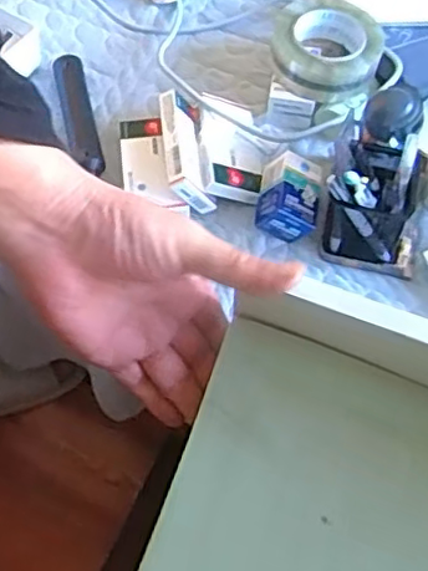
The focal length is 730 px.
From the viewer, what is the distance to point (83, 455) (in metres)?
1.106

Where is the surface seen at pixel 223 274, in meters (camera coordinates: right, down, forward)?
(0.004, -0.006, 0.359)

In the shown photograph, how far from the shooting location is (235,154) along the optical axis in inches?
30.37

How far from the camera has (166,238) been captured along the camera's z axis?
0.359 meters

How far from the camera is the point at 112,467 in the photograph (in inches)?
43.14

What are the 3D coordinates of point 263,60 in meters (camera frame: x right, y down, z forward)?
(0.060, -0.273, 0.861)

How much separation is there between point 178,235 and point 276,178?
40.0cm

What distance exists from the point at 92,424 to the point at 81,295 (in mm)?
780

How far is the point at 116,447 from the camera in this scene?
1.103 m

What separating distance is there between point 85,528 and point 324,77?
69.6 centimetres

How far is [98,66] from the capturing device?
2.829 ft

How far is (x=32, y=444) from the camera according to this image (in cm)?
112.0

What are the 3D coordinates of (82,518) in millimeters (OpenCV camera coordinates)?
(-182, 315, 1072)

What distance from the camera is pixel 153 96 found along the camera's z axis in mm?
837

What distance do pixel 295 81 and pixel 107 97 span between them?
0.743 ft

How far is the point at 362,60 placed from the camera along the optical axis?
76.0 cm

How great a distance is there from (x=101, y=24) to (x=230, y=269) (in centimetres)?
63.9
